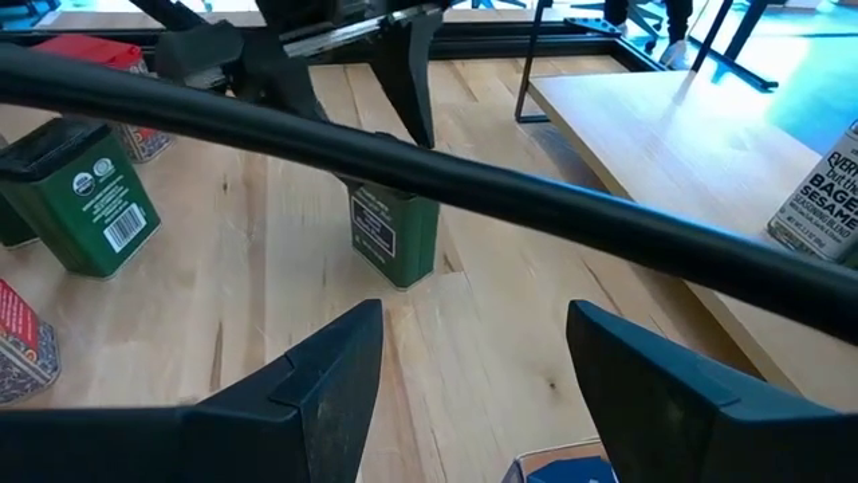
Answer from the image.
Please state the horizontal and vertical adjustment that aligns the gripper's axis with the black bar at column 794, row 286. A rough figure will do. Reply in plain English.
To center the black bar at column 794, row 286 on the tool axis, the gripper moves 26mm right and 36mm up.
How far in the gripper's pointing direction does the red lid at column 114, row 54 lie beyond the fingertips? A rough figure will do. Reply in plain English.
The red lid at column 114, row 54 lies ahead of the gripper tips, along the gripper axis, by 247mm.
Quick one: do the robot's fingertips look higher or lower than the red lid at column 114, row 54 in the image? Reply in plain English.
In the image, the robot's fingertips appear lower than the red lid at column 114, row 54.
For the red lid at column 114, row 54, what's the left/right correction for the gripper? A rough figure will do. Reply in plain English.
The lateral offset of the red lid at column 114, row 54 from the gripper fingertips is 247mm left.
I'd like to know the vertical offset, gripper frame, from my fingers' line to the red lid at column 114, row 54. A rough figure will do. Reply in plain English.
The gripper's vertical error to the red lid at column 114, row 54, expressed in its own frame, is 75mm up.
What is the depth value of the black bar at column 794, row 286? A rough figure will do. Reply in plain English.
The black bar at column 794, row 286 sits 44mm from the camera.
